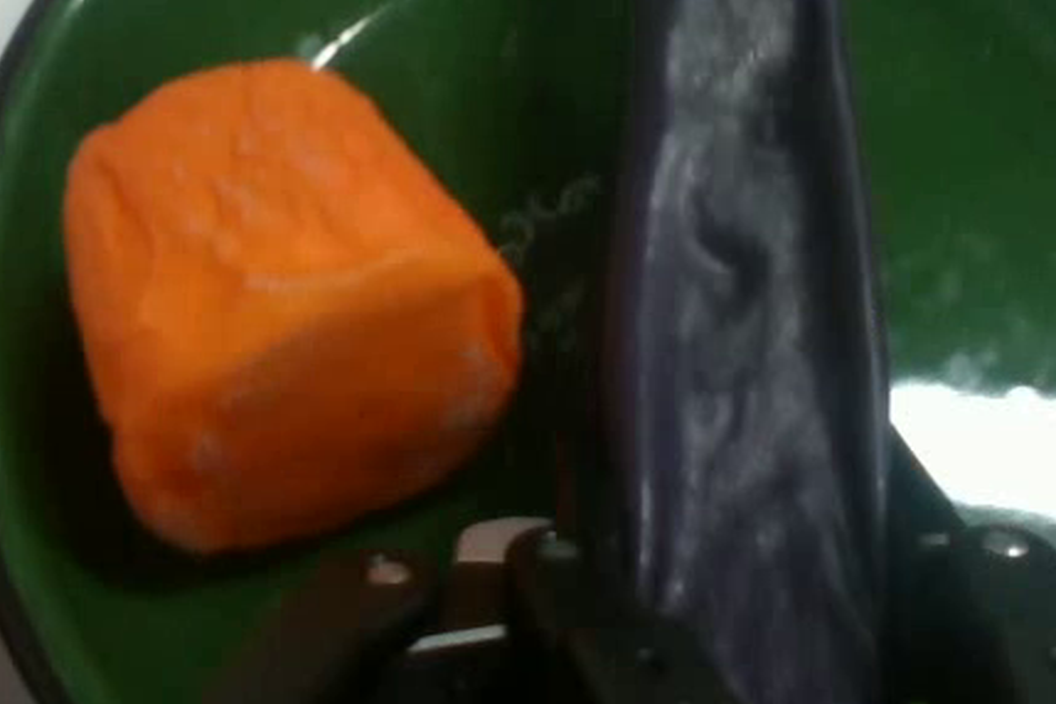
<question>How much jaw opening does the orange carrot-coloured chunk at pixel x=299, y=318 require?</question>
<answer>2 inches.</answer>
